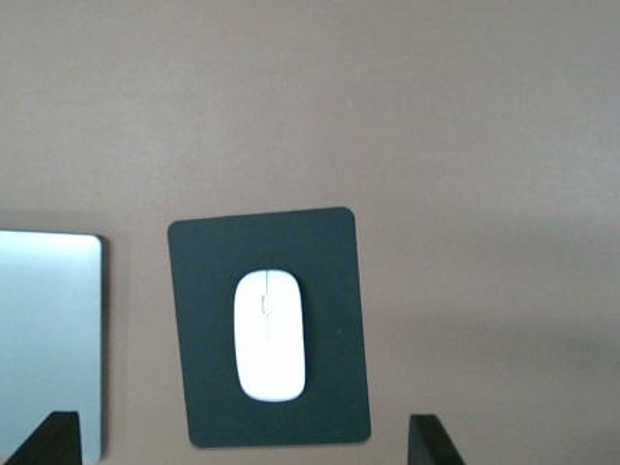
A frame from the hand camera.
How far off is the mouse at (271,334) from whoever took this picture? I need it in mm. Tell me briefly. Around 466 millimetres.
Let me know whether the surface at (255,393) is farther from the camera than 600 millimetres. Write 1 for yes and 0 for no. 0
Tell me how far into the scene the surface at (407,225) sits, measured from the camera. I need it in mm. Tell me briefly. It's roughly 474 millimetres from the lens.
Between the mouse at (271,334) and the surface at (255,393), how far is it? I need it in mm. Tell me briefly. I'd say 55 millimetres.
Roughly how far is the surface at (20,353) from the surface at (121,215) in the actual scene? I need it in mm. Tell me briefly. My estimate is 159 millimetres.
Camera-to-surface at (17,197) range? I need it in mm. Tell me briefly. 489 millimetres or so.
